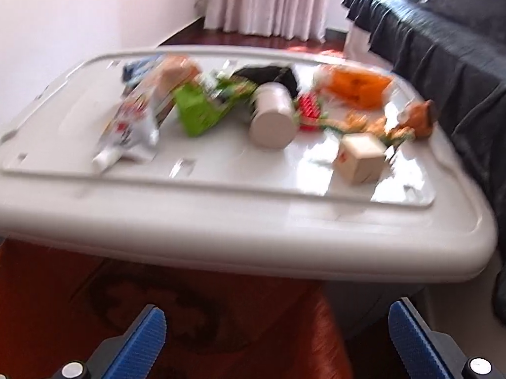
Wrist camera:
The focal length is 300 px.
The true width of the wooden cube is 5 centimeters.
